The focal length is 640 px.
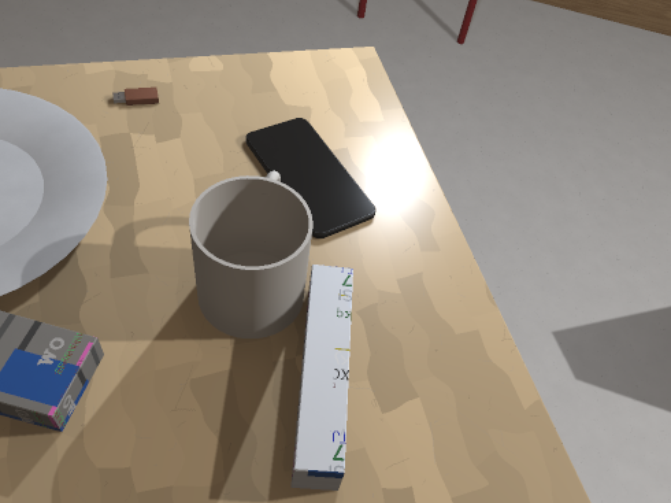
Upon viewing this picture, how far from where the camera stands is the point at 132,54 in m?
2.139

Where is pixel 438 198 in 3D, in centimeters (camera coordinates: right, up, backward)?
(10.8, 5.5, -66.8)

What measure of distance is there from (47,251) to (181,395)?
0.174m

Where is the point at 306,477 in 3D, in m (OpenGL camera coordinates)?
(-0.021, -0.161, -0.453)

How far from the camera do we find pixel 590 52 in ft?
8.094

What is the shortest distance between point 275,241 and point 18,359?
0.220 metres

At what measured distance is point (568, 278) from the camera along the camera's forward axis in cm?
178.1

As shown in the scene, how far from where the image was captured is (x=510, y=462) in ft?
1.645

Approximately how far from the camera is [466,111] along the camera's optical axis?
7.107ft

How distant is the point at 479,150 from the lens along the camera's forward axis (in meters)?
2.060

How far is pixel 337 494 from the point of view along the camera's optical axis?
0.473m

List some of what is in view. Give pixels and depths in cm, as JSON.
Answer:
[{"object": "USB stick", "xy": [137, 96], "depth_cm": 69.5}, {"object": "box", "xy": [323, 381], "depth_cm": 48.3}]

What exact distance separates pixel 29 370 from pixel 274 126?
344mm

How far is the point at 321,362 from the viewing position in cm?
49.3

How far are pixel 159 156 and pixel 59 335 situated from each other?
8.94 inches
